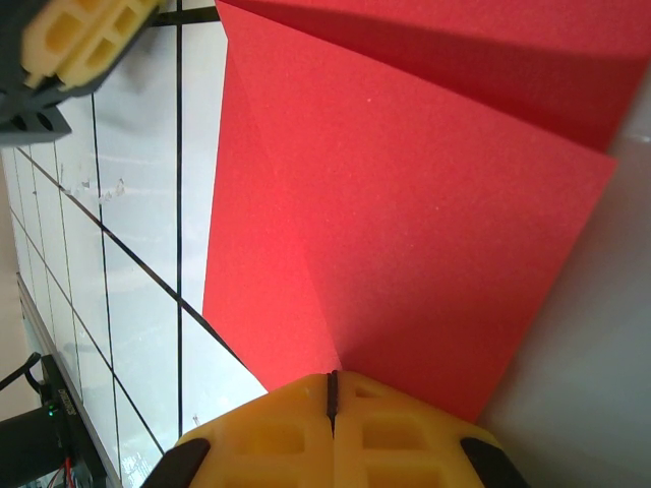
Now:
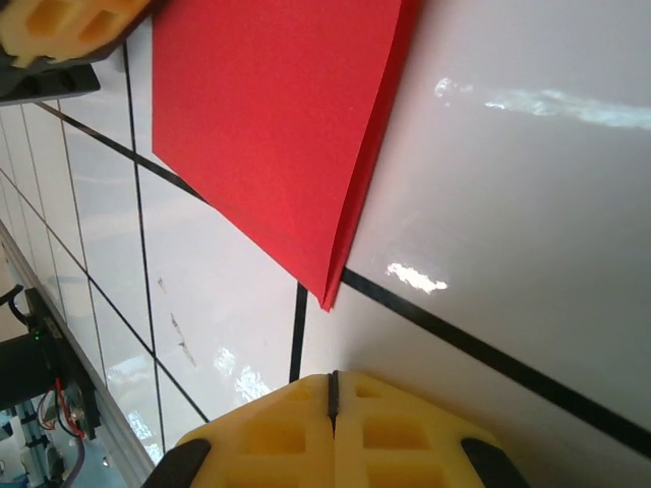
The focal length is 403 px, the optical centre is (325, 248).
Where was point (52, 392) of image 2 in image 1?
[60, 472]
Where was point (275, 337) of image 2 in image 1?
out of view
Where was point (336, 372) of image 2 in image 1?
on the gripper
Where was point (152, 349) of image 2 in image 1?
hidden
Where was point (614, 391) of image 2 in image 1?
out of view
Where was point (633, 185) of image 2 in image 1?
out of view
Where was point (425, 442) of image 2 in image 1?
on the gripper
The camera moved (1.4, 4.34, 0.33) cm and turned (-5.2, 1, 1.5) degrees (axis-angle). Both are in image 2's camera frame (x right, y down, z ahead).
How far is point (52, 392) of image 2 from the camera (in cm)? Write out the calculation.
Match in image 1: (60, 472)
Lens distortion: small
Corrected for the turn = (60, 472) rotated by (5.2, -1, -1.5) degrees = (67, 435)
Disparity in y = 435 - 392 = 43 px
Pixels from centre = 435 - 248 = 187 px
Depth = (focal length * move down - pixels from centre * move ahead) / disparity = (403 * 4.34 - 187 * 0.33) / 43 = (1749.02 - 61.71) / 43 = 1687.31 / 43 = 39.2 cm
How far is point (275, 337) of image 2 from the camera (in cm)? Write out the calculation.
Match in image 1: out of view, so can't triangulate
Depth by eye ≈ 11.5 cm
